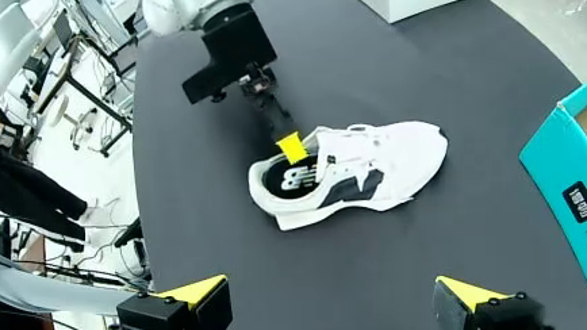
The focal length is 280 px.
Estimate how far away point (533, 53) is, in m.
0.473
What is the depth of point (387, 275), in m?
0.382
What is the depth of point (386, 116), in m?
0.475
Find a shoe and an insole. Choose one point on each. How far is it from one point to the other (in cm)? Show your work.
Shoe: pixel (368, 167), depth ≈ 36.8 cm
Insole: pixel (287, 180), depth ≈ 39.0 cm
Gap in the image plane ≈ 11.1 cm
Depth gap = 39.0 - 36.8 = 2.2 cm
Total distance = √(gap in the image plane² + depth gap²) = √(11.1² + 2.2²) = 11.3 cm
